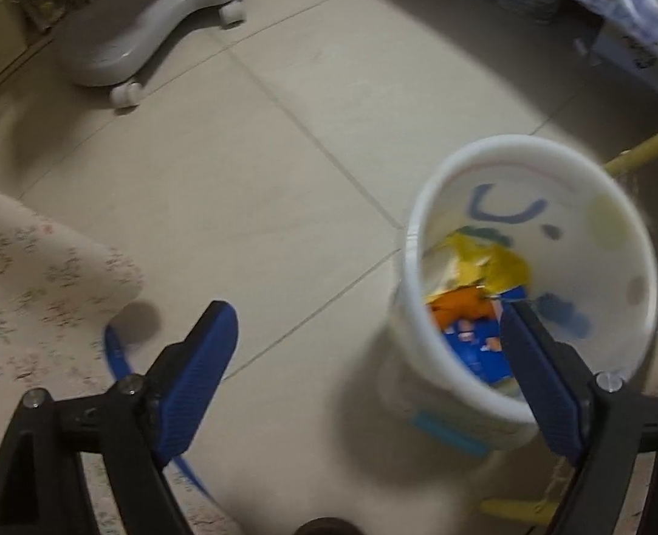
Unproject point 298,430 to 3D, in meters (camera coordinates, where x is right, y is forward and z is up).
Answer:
(-0.044, 0.461, -0.216)

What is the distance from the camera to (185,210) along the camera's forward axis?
0.57 meters

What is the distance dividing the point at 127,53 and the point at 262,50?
297mm

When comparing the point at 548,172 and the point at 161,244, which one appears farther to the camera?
the point at 161,244

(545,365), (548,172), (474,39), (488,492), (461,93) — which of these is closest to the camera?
(545,365)

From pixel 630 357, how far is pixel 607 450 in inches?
7.12

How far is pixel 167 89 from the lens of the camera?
0.67m

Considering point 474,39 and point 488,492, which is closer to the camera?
point 488,492

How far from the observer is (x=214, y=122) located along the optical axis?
63.0 cm

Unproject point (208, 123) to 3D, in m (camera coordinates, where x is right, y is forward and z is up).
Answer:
(-0.230, 0.631, 0.258)

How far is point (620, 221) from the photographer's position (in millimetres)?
207

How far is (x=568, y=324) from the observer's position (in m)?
0.28

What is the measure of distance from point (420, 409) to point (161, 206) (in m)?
0.50

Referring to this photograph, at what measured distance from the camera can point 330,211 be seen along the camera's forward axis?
55.5 centimetres

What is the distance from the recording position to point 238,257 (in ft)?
1.78

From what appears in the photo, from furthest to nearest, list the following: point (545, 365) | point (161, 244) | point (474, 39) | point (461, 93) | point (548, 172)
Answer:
point (474, 39) > point (461, 93) > point (161, 244) > point (548, 172) > point (545, 365)

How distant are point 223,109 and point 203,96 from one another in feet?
0.22

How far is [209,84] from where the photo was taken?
0.67 meters

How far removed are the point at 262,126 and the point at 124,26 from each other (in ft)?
1.48

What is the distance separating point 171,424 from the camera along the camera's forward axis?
7.5 cm

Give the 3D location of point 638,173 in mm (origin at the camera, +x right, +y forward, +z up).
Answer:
(609, 534, 162)

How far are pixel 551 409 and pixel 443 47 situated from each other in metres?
0.79

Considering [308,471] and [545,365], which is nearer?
[545,365]
